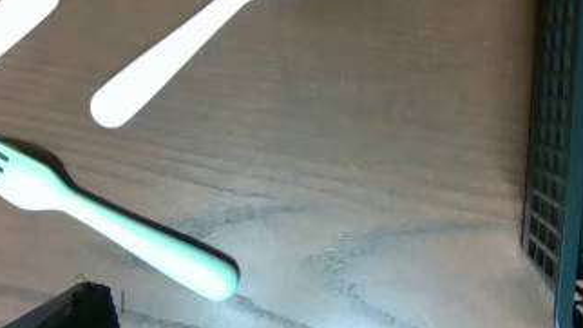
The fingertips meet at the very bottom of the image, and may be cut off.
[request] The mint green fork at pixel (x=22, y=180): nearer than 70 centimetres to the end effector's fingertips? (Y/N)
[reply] Y
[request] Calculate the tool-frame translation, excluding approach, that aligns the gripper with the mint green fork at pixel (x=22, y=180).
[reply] left by 16.9 centimetres, then down by 9.8 centimetres
